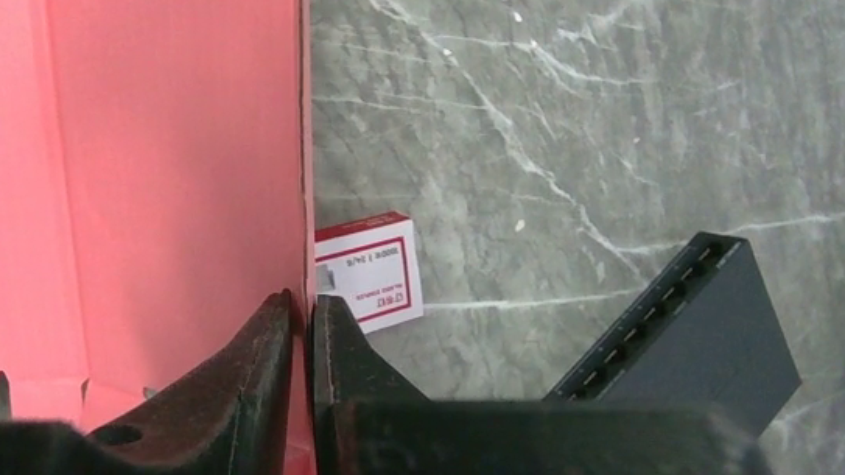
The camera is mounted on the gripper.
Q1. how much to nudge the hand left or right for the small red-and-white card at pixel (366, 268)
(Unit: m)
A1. 0.018 m right

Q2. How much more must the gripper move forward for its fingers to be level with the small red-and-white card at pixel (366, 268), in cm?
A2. 6.0 cm

